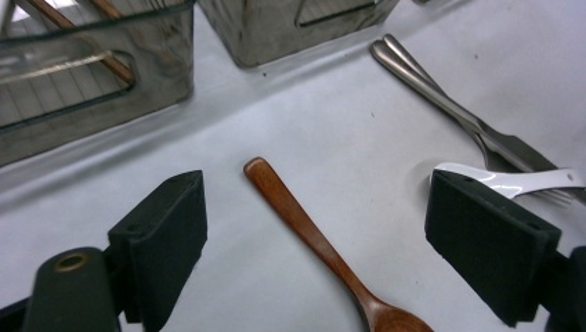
The distance separating the handle at (290, 210) and the surface at (140, 145) is roughly 3.8 in.
The handle at (290, 210) lies at roughly 7.2 in from the camera.
Between the surface at (57, 194) and the surface at (306, 136), the more distant from the lens is the surface at (306, 136).
Seen from the camera, the surface at (131, 57) lies at a depth of 5.2 in.
The surface at (219, 43) is at a depth of 8.4 in.
The scene depth at the surface at (227, 246) is 6.7 in.
In camera coordinates, the surface at (140, 145) has a depth of 6.9 in.
